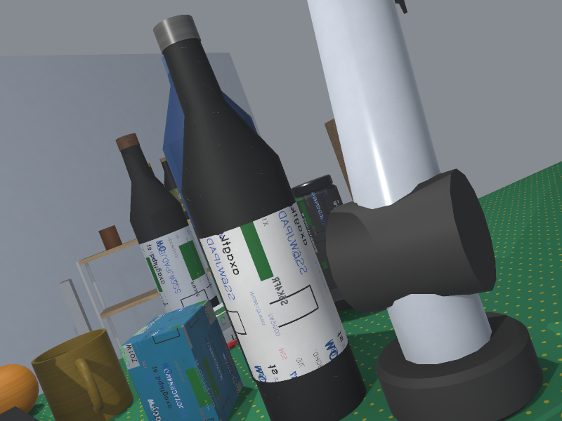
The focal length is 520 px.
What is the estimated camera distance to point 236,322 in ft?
1.211

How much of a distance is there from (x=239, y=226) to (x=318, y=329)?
90mm

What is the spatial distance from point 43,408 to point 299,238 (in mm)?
493

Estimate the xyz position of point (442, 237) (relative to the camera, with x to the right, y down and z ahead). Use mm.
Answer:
(88, 15, 281)

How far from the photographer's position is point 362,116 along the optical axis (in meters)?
0.321

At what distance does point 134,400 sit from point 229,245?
12.03 inches

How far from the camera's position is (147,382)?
16.42 inches

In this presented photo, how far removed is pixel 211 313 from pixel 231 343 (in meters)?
0.156

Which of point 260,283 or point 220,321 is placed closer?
point 260,283

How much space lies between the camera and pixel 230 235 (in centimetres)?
34.9

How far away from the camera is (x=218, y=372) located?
44.1 centimetres

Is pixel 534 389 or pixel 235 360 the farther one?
pixel 235 360

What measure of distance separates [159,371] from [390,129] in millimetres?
261

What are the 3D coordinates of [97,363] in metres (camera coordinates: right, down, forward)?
(-0.189, 0.158, 0.535)

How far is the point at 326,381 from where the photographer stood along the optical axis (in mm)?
357

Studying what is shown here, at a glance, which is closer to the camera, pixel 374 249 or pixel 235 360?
pixel 374 249

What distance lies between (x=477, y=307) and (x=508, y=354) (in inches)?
1.24

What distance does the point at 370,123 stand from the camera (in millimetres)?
317

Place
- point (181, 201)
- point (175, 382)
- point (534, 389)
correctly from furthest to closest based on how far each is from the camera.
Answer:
point (181, 201)
point (175, 382)
point (534, 389)

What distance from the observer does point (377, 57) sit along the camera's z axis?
32.2 centimetres

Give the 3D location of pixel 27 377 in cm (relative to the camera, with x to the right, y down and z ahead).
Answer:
(-31.9, 21.1, 65.5)

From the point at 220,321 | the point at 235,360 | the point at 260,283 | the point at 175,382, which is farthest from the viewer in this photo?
the point at 220,321

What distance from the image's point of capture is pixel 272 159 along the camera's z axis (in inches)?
14.26
